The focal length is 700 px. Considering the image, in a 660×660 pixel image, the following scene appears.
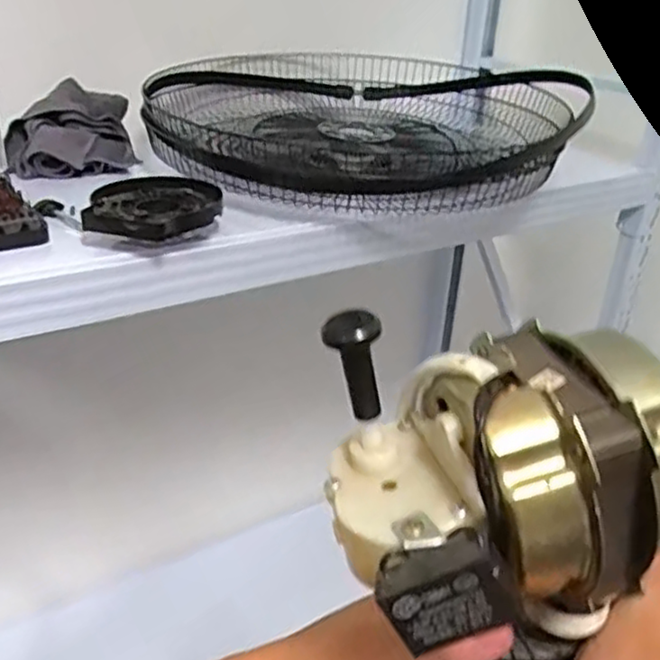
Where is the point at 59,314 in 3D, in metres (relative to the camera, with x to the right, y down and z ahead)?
(-0.224, -0.013, 0.576)

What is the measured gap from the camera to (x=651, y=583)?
25.9cm

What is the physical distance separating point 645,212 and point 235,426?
2.664ft

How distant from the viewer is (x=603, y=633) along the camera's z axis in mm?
252

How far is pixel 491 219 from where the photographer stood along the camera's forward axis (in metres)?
0.84

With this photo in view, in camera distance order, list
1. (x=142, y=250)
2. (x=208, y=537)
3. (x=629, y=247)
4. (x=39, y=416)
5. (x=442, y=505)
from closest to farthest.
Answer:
1. (x=442, y=505)
2. (x=142, y=250)
3. (x=629, y=247)
4. (x=39, y=416)
5. (x=208, y=537)

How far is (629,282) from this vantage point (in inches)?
40.54

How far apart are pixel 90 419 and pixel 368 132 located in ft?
2.26

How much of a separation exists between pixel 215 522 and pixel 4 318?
3.102 feet

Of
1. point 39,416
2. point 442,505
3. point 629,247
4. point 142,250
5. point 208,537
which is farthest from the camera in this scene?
point 208,537

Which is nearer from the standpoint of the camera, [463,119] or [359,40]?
[463,119]

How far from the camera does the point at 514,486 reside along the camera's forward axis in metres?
0.21

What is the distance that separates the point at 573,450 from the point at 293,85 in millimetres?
974

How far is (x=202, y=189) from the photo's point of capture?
67.7 cm

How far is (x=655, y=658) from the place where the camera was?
9.38 inches

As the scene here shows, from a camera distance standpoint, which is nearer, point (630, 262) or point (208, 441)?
point (630, 262)

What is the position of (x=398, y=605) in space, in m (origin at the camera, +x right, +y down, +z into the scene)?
(0.020, 0.081, 0.205)

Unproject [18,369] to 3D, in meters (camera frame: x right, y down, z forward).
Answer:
(-0.469, 0.059, 1.050)

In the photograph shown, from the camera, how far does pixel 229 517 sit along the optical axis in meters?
1.42

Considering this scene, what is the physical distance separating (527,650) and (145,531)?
1198mm

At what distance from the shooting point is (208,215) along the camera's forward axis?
1.963 feet

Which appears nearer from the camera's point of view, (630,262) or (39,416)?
(630,262)

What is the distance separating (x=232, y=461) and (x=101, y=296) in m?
0.85
